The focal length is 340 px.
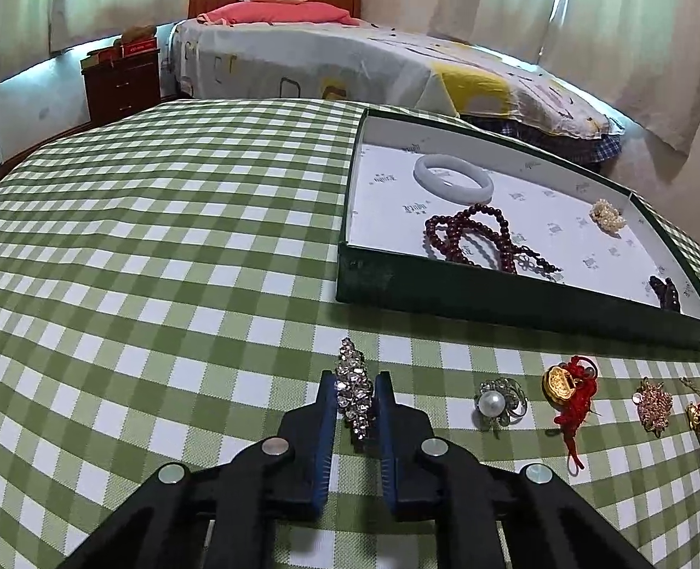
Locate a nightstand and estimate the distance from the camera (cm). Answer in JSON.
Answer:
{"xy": [121, 82], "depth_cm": 129.8}

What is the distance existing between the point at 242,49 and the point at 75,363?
1090 millimetres

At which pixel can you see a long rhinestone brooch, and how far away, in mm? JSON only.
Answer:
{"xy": [354, 384], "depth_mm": 127}

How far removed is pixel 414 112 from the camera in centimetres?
44.2

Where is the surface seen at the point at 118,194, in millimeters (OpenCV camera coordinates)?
(-180, -72, 210)

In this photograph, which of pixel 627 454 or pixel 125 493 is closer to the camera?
pixel 125 493

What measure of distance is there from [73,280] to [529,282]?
244 millimetres

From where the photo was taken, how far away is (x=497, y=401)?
119 mm

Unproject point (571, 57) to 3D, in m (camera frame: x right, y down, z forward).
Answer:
(1.096, -1.163, 1.126)

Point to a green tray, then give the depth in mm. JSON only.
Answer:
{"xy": [494, 306], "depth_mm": 153}

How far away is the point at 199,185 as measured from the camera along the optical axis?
22.4 centimetres

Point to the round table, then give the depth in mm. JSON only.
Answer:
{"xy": [138, 252], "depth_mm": 170}

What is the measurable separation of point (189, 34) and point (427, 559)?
6.557ft

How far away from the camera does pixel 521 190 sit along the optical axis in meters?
0.285

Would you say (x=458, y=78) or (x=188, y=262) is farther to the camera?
(x=458, y=78)

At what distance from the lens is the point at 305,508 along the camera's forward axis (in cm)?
5.6

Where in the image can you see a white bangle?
(454,178)

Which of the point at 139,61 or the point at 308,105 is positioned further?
the point at 139,61

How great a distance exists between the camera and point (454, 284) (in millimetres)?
144

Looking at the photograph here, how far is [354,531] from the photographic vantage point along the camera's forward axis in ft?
0.299

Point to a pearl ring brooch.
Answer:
(499,403)

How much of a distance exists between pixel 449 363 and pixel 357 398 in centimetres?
4.8

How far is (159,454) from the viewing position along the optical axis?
0.099 meters
